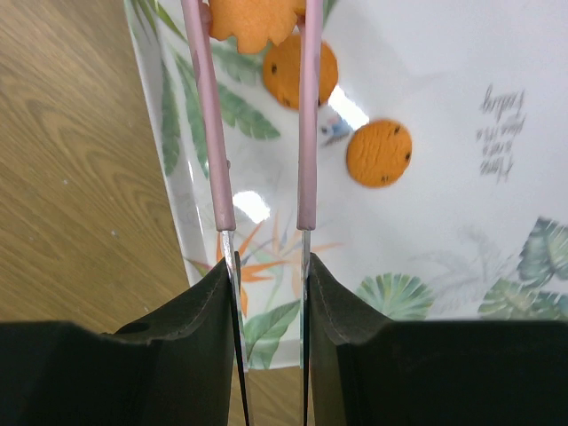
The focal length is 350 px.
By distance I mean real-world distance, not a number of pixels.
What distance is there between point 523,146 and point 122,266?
286 millimetres

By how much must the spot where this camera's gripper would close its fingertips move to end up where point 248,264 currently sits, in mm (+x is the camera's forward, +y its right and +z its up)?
(99, -21, -15)

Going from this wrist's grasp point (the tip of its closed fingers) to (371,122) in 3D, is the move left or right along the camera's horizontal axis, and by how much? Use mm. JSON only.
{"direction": "right", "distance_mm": 58}

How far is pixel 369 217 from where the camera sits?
240mm

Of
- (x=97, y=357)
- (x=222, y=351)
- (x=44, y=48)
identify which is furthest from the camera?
(x=44, y=48)

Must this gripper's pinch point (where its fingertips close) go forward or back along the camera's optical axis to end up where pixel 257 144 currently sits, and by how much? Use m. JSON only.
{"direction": "forward", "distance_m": 0.066}

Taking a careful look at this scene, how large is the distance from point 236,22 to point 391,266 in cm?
19.6

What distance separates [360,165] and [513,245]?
0.458 feet

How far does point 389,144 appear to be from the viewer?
0.213 meters

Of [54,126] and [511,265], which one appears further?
[511,265]

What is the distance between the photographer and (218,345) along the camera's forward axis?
0.282 feet

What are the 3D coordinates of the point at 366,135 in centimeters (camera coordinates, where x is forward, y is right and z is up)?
(21.2, 4.8, 4.8)

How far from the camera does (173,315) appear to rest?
0.273 feet

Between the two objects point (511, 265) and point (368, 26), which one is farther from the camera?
point (511, 265)

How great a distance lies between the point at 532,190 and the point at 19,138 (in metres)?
0.337

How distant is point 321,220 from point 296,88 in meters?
0.088

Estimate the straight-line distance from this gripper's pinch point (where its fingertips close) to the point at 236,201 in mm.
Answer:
89

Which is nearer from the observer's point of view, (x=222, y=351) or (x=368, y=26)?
(x=222, y=351)

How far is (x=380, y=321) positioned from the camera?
77 mm

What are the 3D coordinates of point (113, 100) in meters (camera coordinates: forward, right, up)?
(0.204, -0.102, 0.067)

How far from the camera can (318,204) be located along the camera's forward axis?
9.20 inches

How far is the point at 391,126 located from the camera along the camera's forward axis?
21.1 centimetres

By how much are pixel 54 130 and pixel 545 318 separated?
39.0 cm

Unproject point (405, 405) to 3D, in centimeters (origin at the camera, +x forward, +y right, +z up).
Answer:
(2.9, 1.0, -1.6)

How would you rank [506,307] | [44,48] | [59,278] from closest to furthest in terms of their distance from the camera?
[44,48] < [59,278] < [506,307]

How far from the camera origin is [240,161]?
219 millimetres

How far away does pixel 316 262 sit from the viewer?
0.131 meters
